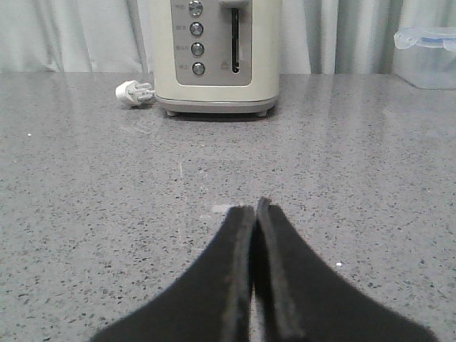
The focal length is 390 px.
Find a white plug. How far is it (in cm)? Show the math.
Position in the image: (134, 93)
Opposite edges: (135, 81), (135, 105)
Apparent size = 105 - 81 = 24 px
Physical size ≈ 3.2 cm
Depth = focal length · physical size / apparent size = 390 · 3.2 / 24 = 52.0 cm
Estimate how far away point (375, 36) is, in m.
0.678
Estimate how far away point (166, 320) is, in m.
0.062
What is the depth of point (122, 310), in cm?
19.8
